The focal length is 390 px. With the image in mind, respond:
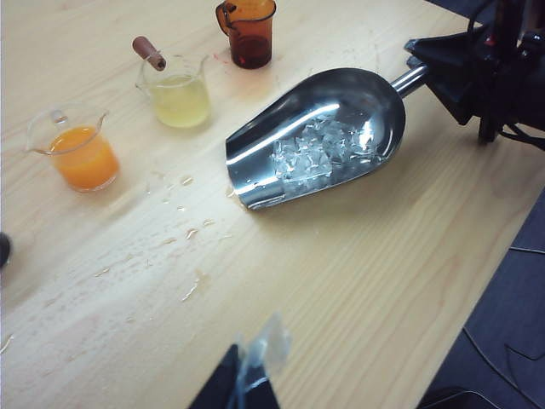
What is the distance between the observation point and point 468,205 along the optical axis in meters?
0.36

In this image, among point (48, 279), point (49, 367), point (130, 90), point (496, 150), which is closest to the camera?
point (49, 367)

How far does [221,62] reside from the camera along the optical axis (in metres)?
0.47

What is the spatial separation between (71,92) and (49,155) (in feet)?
0.51

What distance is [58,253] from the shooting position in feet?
1.08

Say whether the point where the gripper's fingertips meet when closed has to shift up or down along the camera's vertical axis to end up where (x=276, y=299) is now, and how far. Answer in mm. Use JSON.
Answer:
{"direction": "down", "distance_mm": 37}

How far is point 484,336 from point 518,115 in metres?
0.96

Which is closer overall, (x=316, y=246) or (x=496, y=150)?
(x=316, y=246)

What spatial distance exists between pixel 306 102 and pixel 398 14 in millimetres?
286

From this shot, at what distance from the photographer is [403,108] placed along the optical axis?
32.0cm

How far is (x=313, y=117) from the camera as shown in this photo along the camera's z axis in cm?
33.3

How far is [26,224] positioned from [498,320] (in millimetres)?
1167

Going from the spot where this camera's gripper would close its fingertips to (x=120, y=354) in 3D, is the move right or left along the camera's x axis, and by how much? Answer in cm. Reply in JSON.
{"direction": "left", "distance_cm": 10.8}

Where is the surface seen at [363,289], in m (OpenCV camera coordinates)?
(0.068, 0.068, 0.314)

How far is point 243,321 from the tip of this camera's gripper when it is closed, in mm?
212

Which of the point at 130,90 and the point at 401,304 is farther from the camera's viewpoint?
the point at 130,90

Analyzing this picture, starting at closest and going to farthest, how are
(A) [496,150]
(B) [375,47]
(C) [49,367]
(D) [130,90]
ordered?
1. (C) [49,367]
2. (A) [496,150]
3. (D) [130,90]
4. (B) [375,47]

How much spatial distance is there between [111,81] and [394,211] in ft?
1.13

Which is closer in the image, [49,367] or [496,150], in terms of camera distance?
[49,367]

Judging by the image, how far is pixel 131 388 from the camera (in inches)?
10.78

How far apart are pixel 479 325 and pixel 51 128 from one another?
3.724 ft

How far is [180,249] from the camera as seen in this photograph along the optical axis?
1.090 feet

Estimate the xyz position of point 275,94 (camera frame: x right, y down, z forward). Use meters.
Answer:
(-0.005, -0.126, 0.437)

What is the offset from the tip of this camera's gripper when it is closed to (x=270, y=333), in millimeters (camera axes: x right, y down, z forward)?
(2, 60, 202)

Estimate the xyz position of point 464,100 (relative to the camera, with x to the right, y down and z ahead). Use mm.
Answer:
(162, -93, 342)

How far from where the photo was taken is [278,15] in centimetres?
51.7

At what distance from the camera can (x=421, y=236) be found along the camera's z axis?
1.117ft
